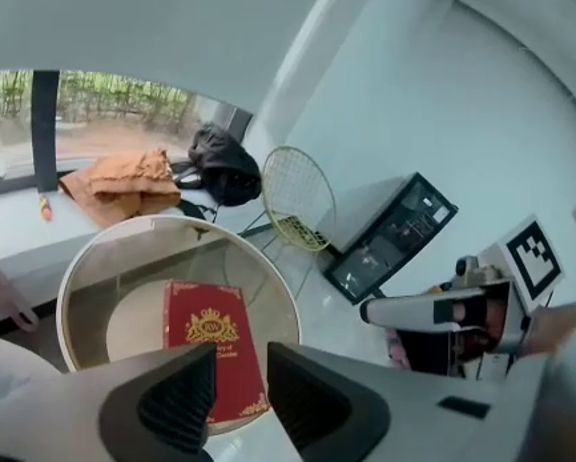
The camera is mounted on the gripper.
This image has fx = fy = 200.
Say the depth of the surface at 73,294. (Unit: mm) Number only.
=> 258
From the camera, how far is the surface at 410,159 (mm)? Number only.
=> 1579
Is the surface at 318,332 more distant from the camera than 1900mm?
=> nope
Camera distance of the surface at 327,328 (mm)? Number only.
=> 1264
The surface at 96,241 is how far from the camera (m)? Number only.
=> 0.349
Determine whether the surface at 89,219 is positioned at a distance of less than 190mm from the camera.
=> nope
